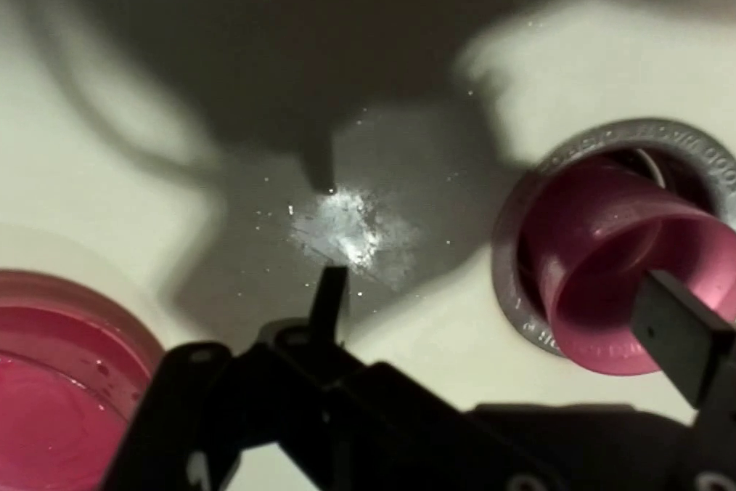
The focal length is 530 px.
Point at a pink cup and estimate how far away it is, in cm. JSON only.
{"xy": [603, 266], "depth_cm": 22.5}
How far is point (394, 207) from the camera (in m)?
0.207
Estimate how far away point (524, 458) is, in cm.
7.3
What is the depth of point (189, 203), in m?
0.201
